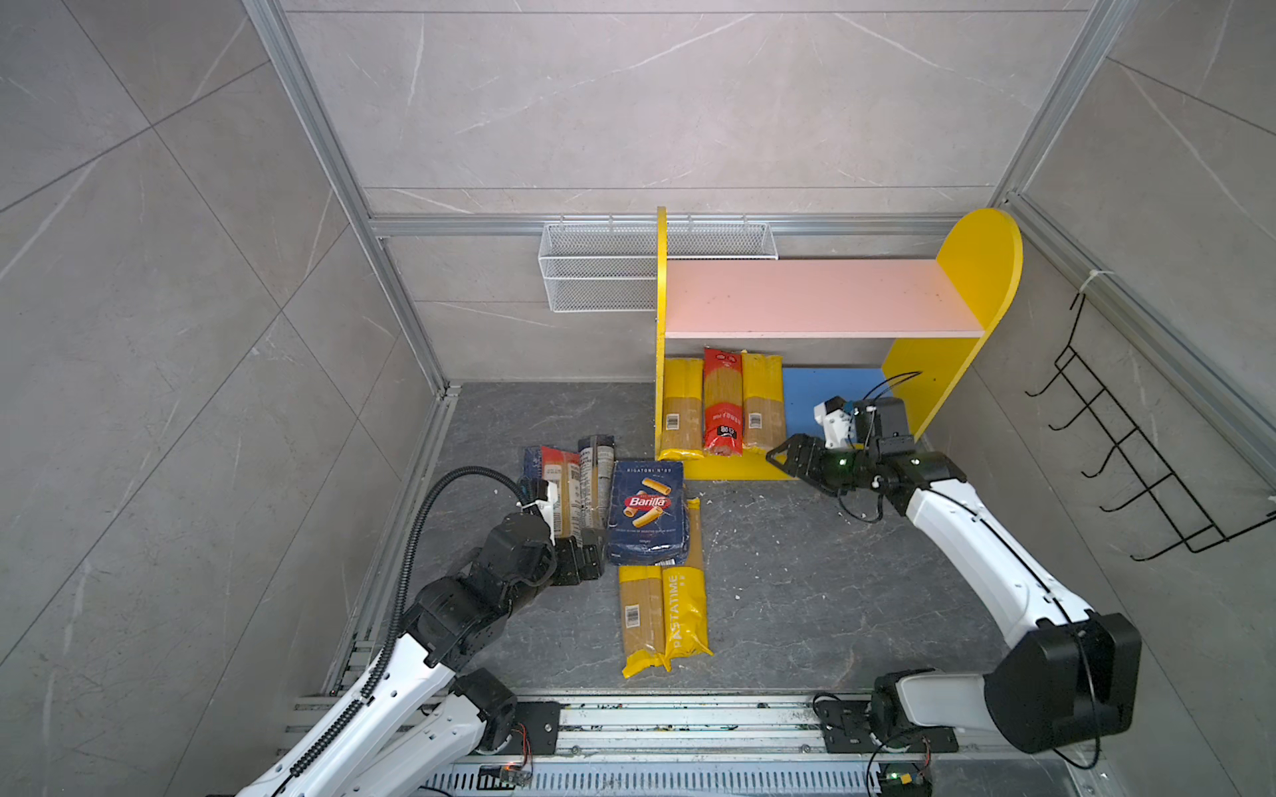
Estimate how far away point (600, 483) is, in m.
1.00
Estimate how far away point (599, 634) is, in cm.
84.6
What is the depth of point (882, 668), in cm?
81.9
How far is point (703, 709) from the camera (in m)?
0.78
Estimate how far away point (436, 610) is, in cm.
49.3
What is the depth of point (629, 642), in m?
0.81
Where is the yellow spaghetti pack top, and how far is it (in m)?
(682, 380), 1.000 m
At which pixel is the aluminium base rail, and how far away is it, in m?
(533, 744), 0.733 m
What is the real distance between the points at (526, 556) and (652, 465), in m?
0.47
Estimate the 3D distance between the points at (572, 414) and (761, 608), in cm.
60.2
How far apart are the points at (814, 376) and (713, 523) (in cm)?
38.7
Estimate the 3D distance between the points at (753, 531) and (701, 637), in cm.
24.4
